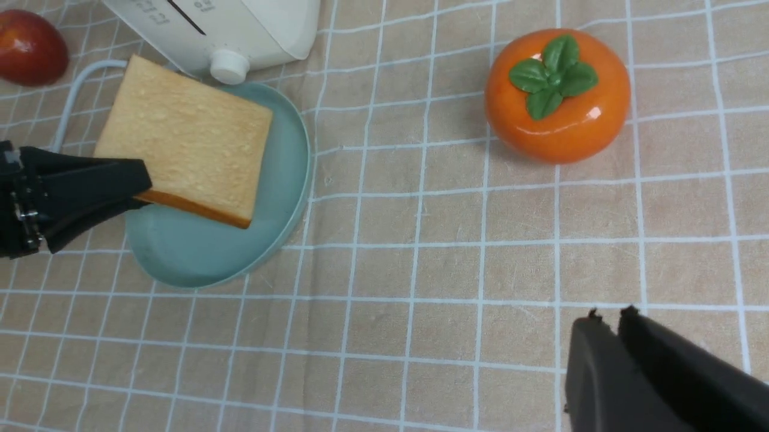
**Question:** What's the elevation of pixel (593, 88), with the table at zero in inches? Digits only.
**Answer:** 2.2

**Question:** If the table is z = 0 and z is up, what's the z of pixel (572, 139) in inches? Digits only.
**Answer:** 1.7

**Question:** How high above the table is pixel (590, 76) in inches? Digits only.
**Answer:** 2.3

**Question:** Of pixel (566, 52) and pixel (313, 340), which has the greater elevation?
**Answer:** pixel (566, 52)

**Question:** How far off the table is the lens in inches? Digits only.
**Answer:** 13.5

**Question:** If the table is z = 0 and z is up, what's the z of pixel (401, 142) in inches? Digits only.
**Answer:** 0.0

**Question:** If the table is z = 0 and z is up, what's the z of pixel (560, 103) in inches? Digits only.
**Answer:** 2.1

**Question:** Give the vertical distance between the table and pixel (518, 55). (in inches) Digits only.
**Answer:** 2.3

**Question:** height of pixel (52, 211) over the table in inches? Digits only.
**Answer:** 5.8

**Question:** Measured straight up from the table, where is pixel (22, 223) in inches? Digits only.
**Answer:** 6.2

